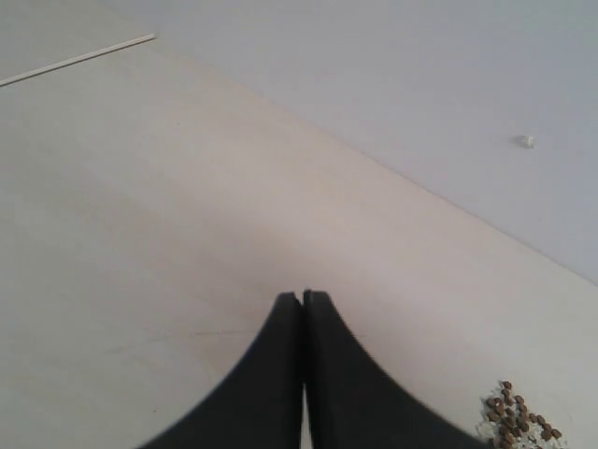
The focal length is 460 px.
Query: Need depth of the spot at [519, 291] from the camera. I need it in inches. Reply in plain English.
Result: Looking through the camera, the spot at [519, 291] is about 21.4 in away.
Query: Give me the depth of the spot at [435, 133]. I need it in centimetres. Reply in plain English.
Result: Measured from the camera, the spot at [435, 133] is 59.3 cm away.
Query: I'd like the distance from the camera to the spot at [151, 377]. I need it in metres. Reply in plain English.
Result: The camera is separated from the spot at [151, 377] by 0.283 m.
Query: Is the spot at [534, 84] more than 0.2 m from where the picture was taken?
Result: yes
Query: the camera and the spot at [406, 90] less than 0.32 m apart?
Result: no
